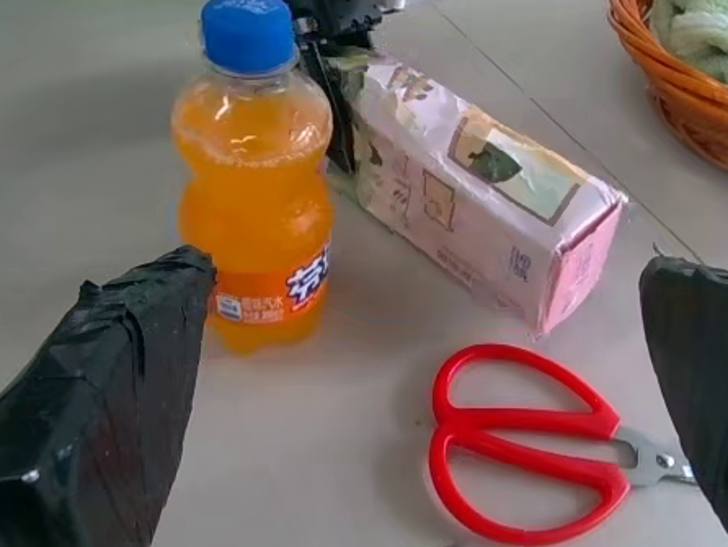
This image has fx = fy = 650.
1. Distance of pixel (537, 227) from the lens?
10.3 in
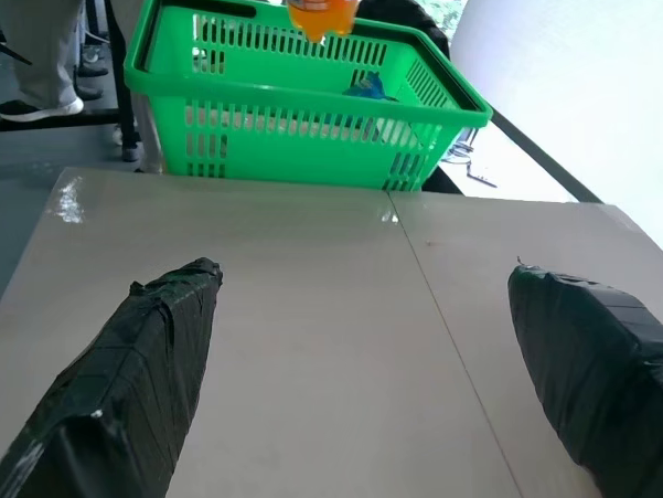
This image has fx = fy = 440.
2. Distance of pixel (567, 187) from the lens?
35.8 in
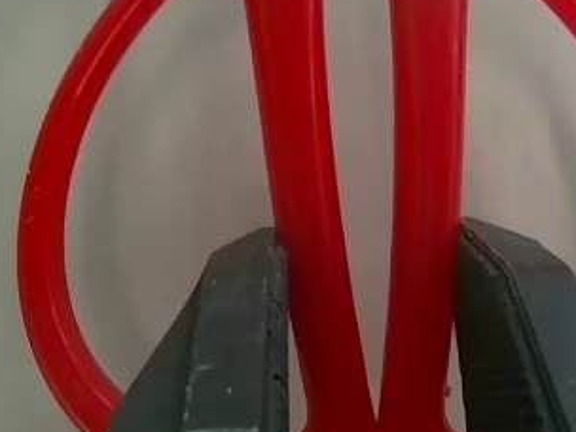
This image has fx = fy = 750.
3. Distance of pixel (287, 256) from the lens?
3.4 in
